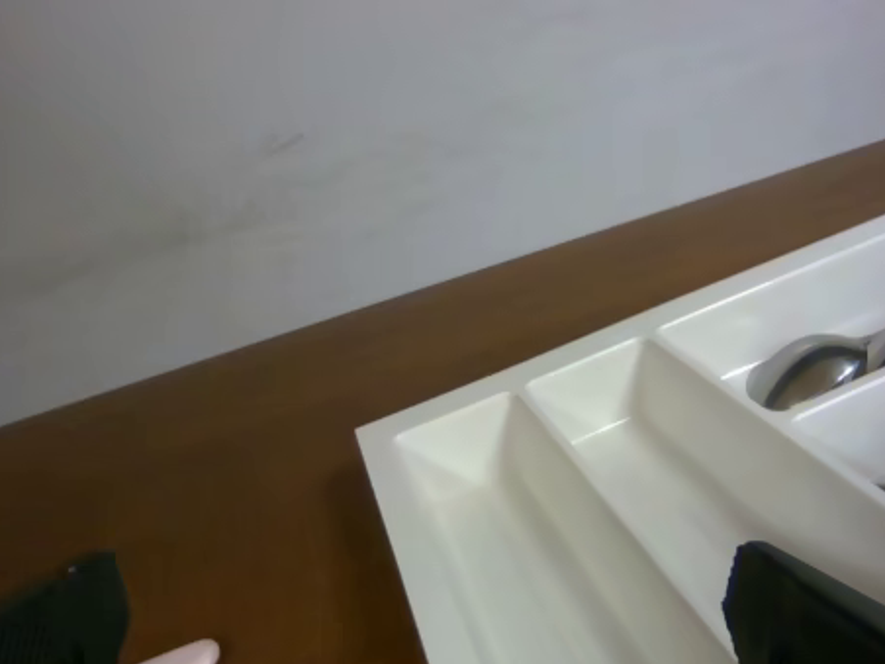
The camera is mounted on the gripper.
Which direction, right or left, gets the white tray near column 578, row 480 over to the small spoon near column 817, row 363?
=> right
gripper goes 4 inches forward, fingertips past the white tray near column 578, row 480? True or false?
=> false
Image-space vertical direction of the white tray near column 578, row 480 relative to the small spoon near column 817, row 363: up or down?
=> down
